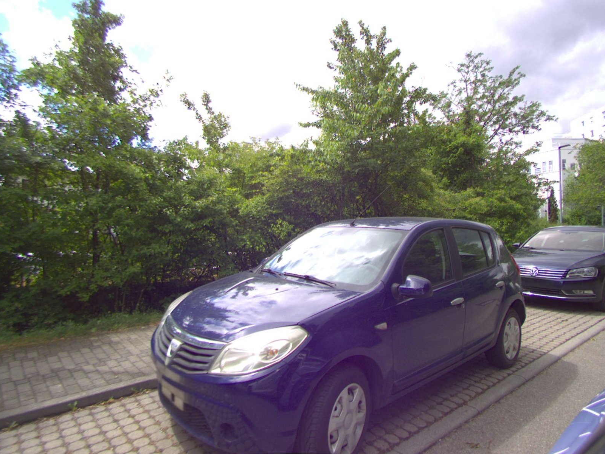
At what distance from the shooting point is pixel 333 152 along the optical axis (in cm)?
878

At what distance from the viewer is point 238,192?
10.0 metres

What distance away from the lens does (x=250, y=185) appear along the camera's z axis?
402 inches

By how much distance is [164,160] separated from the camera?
24.2ft

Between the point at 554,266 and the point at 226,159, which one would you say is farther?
the point at 226,159

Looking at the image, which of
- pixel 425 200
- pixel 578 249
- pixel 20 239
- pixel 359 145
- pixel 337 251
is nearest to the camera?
pixel 337 251

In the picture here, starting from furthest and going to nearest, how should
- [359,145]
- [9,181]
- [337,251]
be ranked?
1. [359,145]
2. [9,181]
3. [337,251]

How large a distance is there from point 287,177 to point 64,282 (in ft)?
17.4

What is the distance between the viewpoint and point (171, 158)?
26.1 ft

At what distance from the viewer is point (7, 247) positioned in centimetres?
543

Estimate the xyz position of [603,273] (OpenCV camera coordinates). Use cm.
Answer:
(510, 76, 650)

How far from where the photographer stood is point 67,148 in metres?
6.60

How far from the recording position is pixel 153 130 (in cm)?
778

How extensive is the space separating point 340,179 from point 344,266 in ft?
17.0

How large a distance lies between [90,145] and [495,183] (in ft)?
55.7

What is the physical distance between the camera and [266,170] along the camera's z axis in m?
8.18

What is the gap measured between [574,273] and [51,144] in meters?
9.30

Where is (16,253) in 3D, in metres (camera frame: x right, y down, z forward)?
(-4.40, 0.39, 5.67)

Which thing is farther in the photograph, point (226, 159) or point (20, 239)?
point (226, 159)

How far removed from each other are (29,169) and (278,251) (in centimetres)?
496

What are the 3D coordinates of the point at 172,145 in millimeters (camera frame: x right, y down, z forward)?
(-2655, -1601, 7625)

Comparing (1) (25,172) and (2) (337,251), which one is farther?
(1) (25,172)

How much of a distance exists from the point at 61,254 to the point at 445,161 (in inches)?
635
